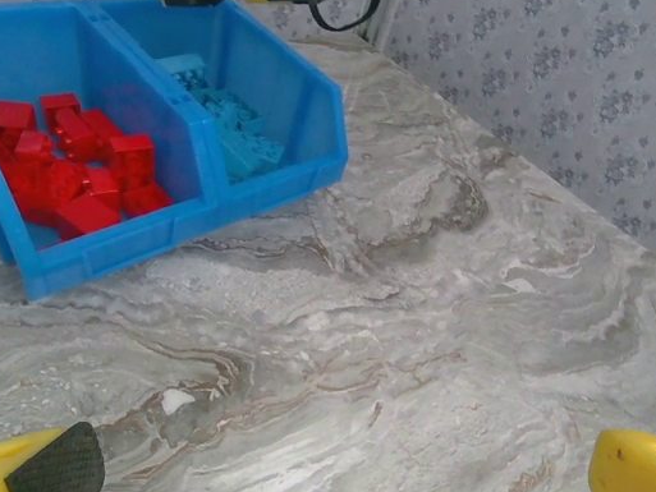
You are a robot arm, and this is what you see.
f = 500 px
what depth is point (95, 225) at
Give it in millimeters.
396 mm
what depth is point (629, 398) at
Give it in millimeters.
456 mm
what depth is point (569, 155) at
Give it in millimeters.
746 mm
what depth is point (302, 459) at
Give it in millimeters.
343 mm
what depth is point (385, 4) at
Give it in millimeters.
871 mm
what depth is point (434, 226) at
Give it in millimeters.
556 mm
